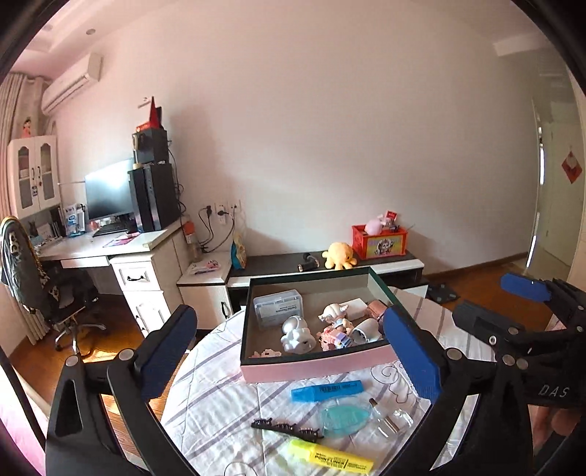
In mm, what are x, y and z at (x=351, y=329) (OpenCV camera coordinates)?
(102, 142, 335)

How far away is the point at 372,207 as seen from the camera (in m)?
1.47

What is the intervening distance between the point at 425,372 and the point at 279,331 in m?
0.36

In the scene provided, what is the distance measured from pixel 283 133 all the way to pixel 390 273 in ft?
3.49

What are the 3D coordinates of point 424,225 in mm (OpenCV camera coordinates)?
(1063, -125, 1531)

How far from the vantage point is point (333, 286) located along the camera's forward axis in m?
0.51

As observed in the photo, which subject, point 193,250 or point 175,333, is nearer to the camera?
point 175,333

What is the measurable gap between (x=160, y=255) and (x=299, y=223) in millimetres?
876

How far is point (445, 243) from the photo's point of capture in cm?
159.6

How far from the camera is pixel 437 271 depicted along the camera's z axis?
5.510 feet

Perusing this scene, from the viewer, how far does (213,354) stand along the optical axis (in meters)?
0.34

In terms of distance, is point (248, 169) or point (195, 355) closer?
point (195, 355)

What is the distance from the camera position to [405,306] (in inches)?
16.76

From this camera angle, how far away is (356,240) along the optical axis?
142.9 cm

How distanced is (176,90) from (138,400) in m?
1.69

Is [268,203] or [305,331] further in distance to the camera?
[268,203]

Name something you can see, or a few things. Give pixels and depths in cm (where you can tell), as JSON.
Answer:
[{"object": "yellow highlighter", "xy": [332, 460]}, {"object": "white figurine", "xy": [297, 335], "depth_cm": 32.5}, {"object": "pink box", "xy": [315, 366], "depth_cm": 28.8}, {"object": "clear glass bottle", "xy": [389, 417]}, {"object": "dark toothed hair clip", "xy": [288, 427], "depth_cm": 21.0}, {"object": "blue highlighter", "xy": [327, 390], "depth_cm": 26.0}]

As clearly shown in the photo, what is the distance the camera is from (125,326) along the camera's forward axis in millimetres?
1332
